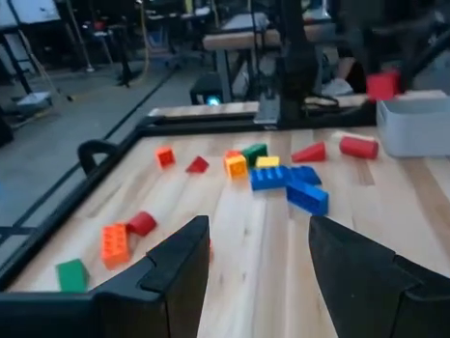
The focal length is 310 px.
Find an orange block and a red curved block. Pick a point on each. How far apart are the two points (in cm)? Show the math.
Orange block: at (114, 245), depth ≈ 41.9 cm
Red curved block: at (140, 226), depth ≈ 45.3 cm
Gap in the image plane ≈ 3.3 cm
Depth gap = 45.3 − 41.9 = 3.4 cm
Distance = √(gap in the image plane² + depth gap²) = √(3.3² + 3.4²) = 4.7 cm
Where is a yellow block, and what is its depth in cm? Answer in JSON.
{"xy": [267, 162], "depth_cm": 54.6}
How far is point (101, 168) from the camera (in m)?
0.624
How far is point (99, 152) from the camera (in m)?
0.670
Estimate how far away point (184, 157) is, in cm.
64.6
